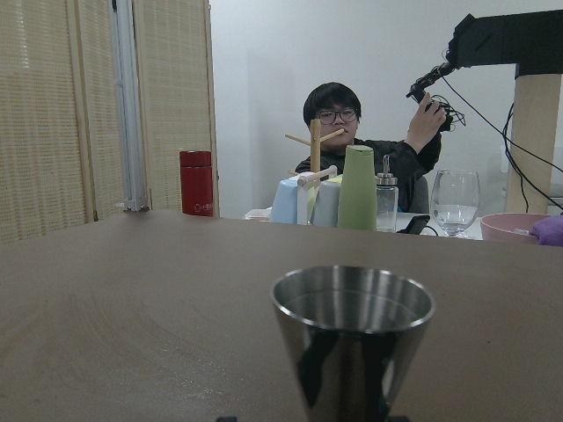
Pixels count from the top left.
Q1. Check which of the spot at (209, 290) and the spot at (95, 148) is farther from the camera.
A1. spot at (95, 148)

Q2. which one closer to camera, the spot at (527, 24) or the spot at (347, 131)?
A2. spot at (527, 24)

Q3. Estimate the camera's range to the spot at (321, 60). In inches, please. Number only.
A3. 98.3

Q4. nearer the camera? the spot at (413, 273) or the spot at (537, 193)
A4. spot at (413, 273)

Q5. Next, the distance between the spot at (209, 290) and the spot at (321, 60). In inches, please. Number only.
A5. 91.7

Q6. Distance, the spot at (413, 273) to the spot at (95, 148)? In inches, please. Number only.
A6. 46.2

